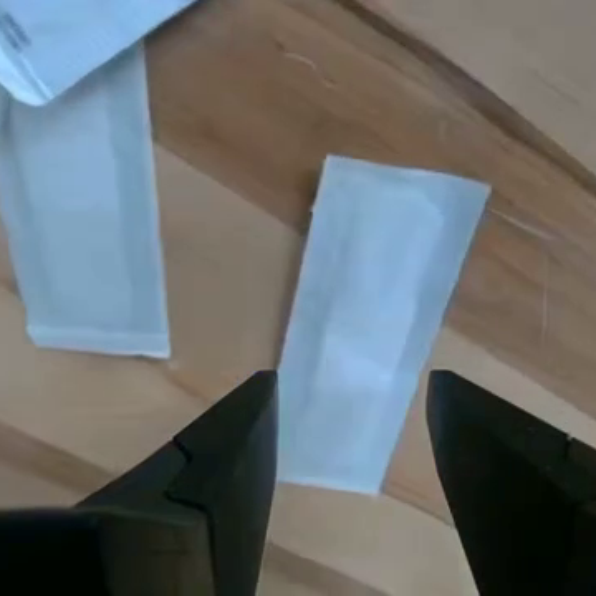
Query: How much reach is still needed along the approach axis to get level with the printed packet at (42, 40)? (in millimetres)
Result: 16 millimetres or so.
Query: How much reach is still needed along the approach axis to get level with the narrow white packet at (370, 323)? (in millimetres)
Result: 33 millimetres or so.
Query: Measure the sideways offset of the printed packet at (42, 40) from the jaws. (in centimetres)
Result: I'd say 6.1 centimetres left.
